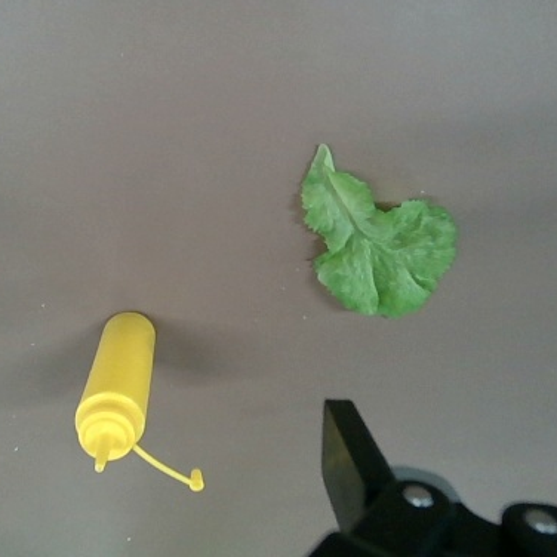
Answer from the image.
For someone behind the camera facing the same way, is the leaf on their right-hand side?
a: no
b: yes
Answer: b
If a spotlight sweeping sideways lit the leaf first and then the yellow squeeze bottle at pixel [113, 408], which way was it moving, left or right?
a: left
b: right
Answer: a
The yellow squeeze bottle at pixel [113, 408] would linger in the frame longest under a pan in which direction, left or right?
a: right
b: left
Answer: b
